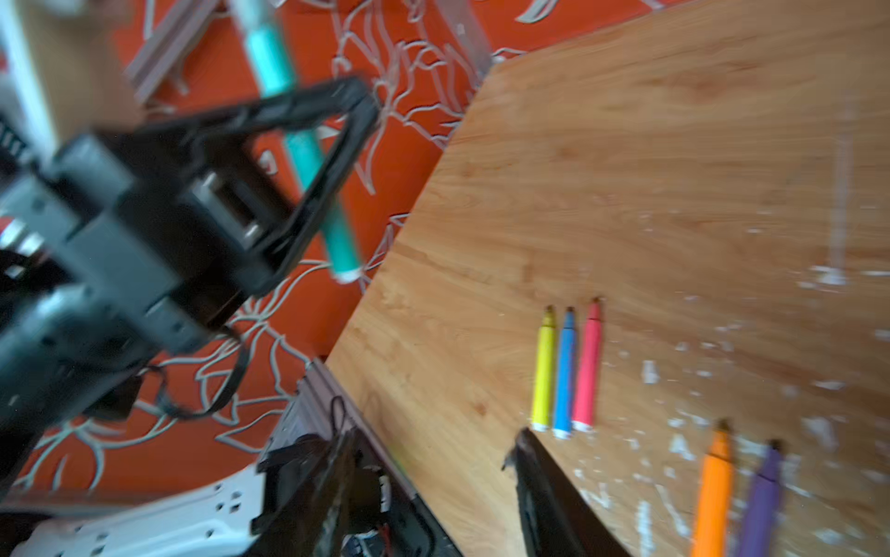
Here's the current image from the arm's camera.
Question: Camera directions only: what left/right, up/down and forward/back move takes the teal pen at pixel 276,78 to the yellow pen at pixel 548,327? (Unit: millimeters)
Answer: Right: 184 millimetres, down: 127 millimetres, forward: 227 millimetres.

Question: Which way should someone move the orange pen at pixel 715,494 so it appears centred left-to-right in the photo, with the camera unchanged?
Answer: Left.

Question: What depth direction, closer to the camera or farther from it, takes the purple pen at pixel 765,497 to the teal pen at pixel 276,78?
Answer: Closer.

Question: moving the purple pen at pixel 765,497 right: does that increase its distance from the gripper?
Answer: Yes.

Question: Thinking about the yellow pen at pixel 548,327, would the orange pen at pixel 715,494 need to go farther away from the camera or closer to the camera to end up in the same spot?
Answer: Farther.

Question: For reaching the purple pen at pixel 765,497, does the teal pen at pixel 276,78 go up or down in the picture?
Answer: Down.

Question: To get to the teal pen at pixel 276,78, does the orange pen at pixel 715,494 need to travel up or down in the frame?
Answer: Up.

